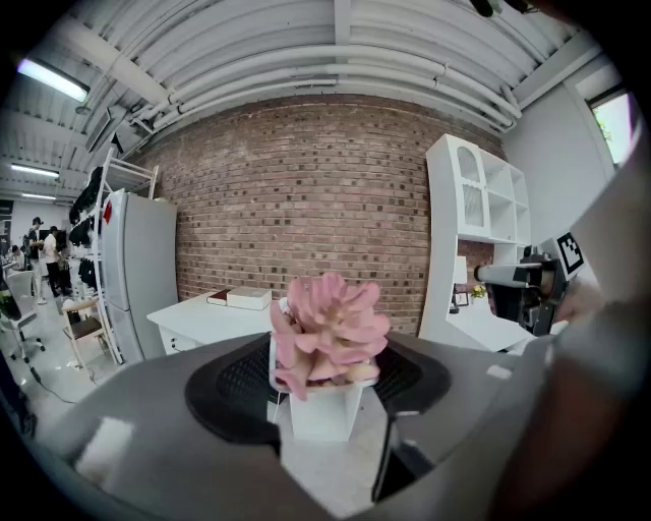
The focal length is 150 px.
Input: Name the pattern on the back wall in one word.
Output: Brick
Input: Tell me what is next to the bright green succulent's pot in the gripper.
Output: The succulent in the gripper is pink, not bright green.
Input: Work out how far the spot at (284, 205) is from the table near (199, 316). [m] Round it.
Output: 0.91 meters
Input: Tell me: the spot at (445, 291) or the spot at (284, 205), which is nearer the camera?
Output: The spot at (445, 291)
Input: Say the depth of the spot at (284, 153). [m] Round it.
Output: 1.03 meters
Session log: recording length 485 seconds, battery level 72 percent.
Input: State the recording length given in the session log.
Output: The recording length is 485 seconds.
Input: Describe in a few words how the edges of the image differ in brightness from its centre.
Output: Dark, blacked-out corners
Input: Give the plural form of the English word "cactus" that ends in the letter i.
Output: Cacti
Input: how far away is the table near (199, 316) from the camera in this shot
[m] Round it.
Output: 0.71 meters
